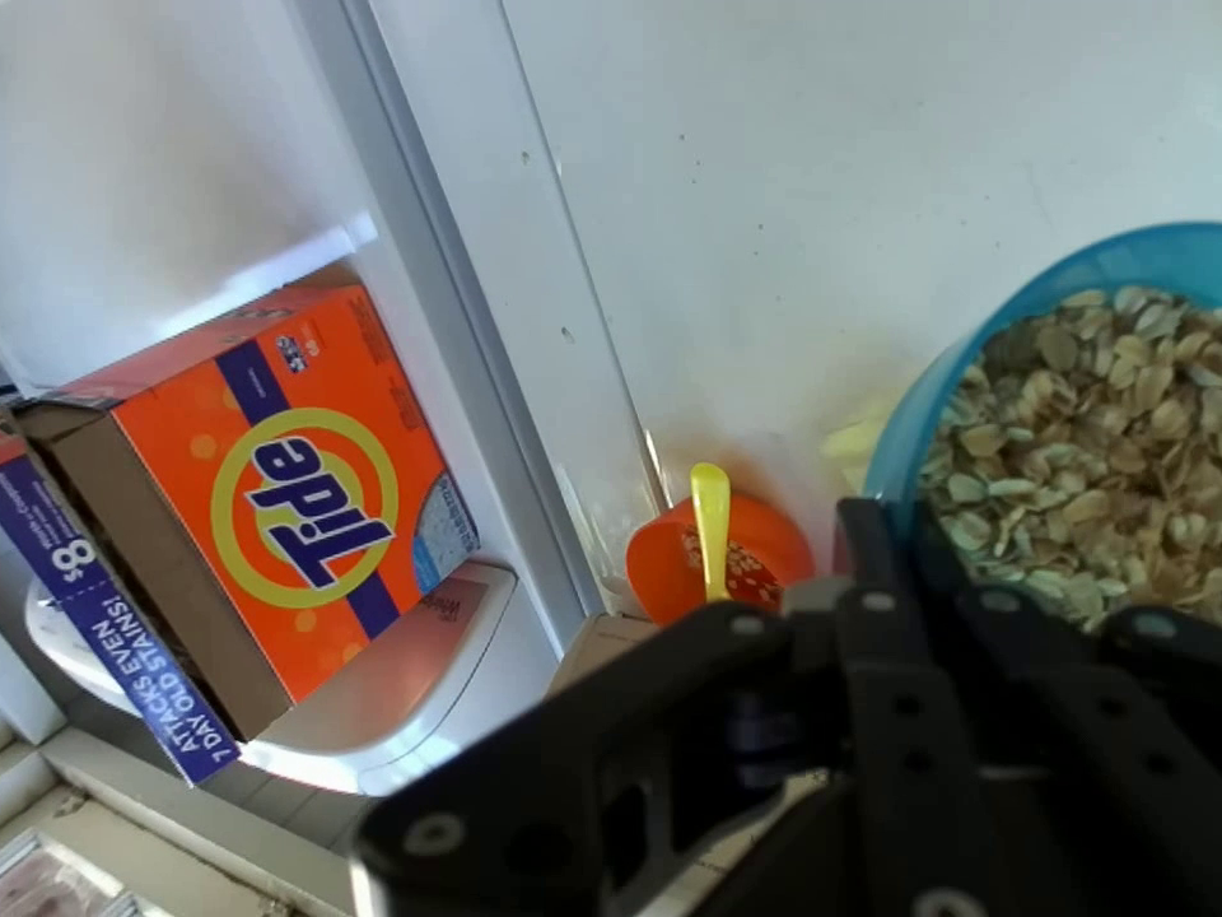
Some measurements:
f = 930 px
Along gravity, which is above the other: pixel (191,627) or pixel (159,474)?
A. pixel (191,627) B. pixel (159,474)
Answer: A.
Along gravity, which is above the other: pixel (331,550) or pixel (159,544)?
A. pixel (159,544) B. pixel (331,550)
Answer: A.
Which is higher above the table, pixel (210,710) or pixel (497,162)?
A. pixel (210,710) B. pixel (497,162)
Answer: A.
